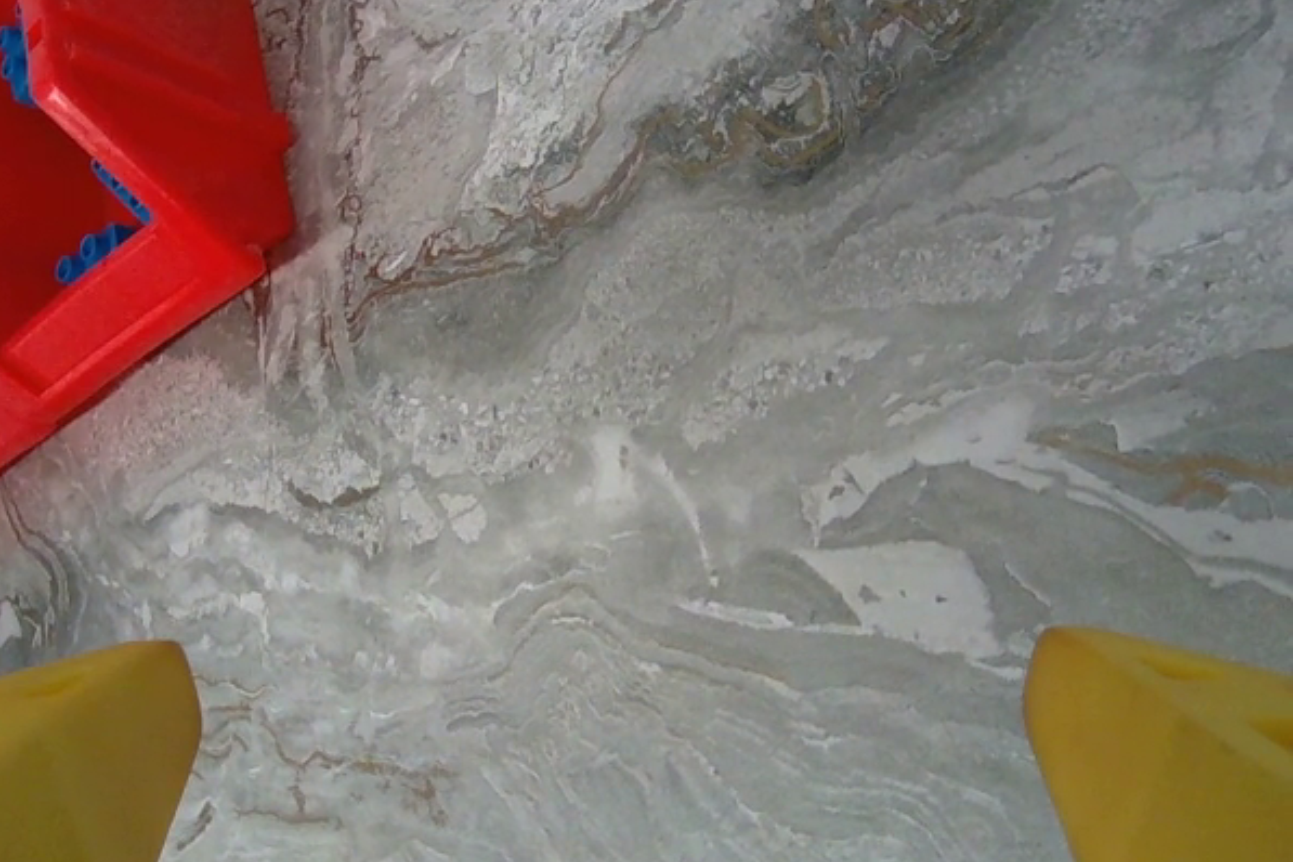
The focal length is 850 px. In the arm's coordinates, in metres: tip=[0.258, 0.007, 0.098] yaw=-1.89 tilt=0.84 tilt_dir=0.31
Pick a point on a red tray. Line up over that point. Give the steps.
Red tray: pixel (148, 76)
Where the gripper would land: (852, 609)
Error right in the image ≈ -0.161 m
Error up in the image ≈ 0.139 m
Image right, in the arm's axes = (cos(yaw), sin(yaw)) = (cos(-1.89), sin(-1.89)) = (-0.314, -0.949)
Image up, in the arm's axes = (-sin(yaw), cos(yaw)) = (0.949, -0.314)
Move = error right · image right + error up · image up = -0.161 · (-0.314, -0.949) + 0.139 · (0.949, -0.314) = (0.182, 0.109) m
Target = tip + move = (0.258, 0.007) + (0.182, 0.109) = (0.440, 0.116) m
Length of the move = √(0.182² + 0.109²) = 0.212 m
Lined up already (within 0.02 m)? 0.212 ≥ 0.02, so no
